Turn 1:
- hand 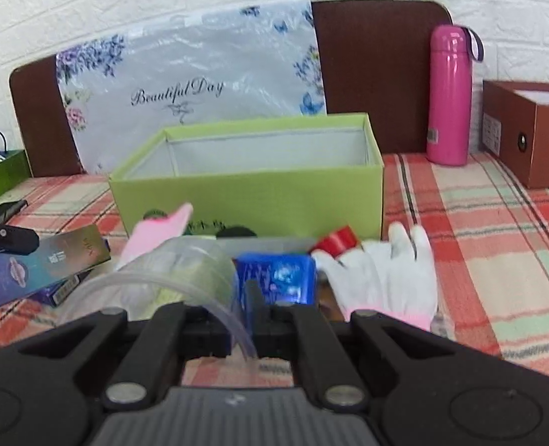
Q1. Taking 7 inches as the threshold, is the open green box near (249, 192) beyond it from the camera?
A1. Yes.

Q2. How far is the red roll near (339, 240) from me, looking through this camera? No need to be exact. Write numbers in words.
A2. Thirteen inches.

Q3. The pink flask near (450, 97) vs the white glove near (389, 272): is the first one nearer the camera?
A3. No.

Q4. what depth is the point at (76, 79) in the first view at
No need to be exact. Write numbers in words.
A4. Twenty-three inches.

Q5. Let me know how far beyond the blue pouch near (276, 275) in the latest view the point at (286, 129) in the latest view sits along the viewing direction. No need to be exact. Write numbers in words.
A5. Nine inches.

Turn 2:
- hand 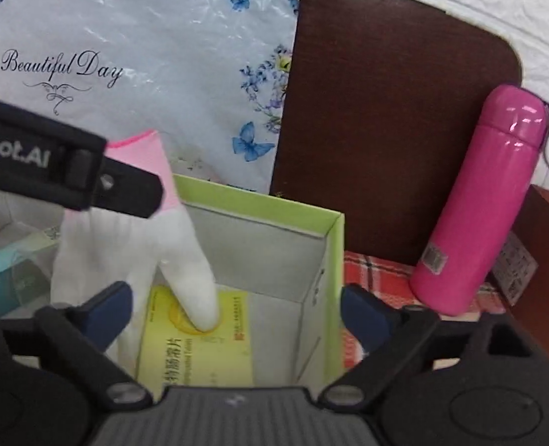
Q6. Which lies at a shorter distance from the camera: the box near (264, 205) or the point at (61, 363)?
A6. The point at (61, 363).

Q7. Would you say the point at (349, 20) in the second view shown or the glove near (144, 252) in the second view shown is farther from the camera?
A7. The point at (349, 20) in the second view shown.

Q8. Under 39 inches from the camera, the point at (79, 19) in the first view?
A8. Yes.

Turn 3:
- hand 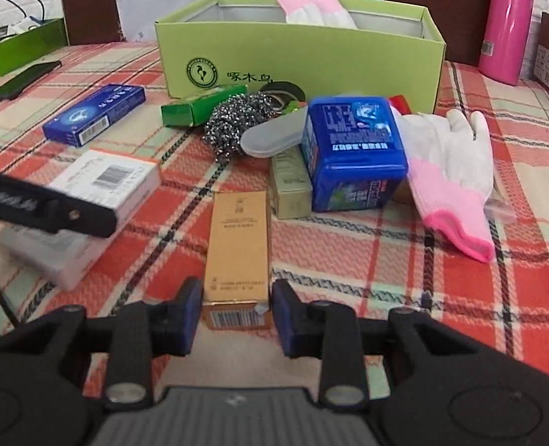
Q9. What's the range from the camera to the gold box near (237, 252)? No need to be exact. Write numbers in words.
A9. Seven inches.

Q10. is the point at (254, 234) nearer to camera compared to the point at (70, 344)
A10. No.

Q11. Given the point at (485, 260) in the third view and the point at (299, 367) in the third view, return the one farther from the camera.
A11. The point at (485, 260) in the third view.

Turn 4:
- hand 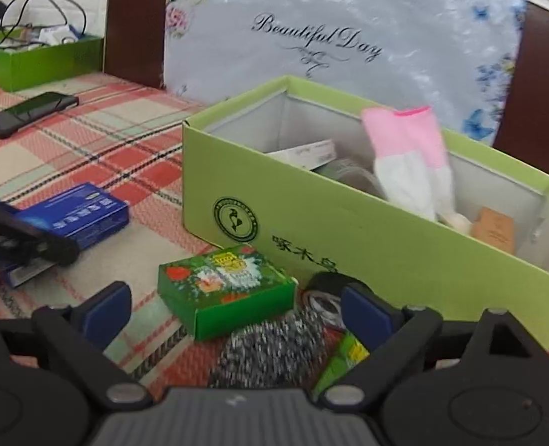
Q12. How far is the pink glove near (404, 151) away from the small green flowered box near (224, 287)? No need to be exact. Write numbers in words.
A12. Seven inches.

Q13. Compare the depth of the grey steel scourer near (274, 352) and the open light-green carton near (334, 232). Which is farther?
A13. The open light-green carton.

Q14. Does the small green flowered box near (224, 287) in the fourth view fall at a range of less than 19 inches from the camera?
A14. Yes.

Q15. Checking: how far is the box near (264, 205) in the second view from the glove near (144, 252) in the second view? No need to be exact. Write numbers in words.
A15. Three inches.

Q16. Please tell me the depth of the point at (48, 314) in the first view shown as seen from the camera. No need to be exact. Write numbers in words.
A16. Twelve inches.

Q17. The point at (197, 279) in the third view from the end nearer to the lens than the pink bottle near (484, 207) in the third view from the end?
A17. Yes.

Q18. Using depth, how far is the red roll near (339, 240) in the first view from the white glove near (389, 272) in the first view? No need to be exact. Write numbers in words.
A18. Two inches.

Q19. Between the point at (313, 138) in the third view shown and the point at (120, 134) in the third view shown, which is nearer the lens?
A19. The point at (313, 138) in the third view shown.

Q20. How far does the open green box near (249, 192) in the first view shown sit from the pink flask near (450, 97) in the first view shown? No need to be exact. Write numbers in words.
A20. Thirteen inches.

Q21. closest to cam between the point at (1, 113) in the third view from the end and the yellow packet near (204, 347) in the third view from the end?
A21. The point at (1, 113) in the third view from the end.

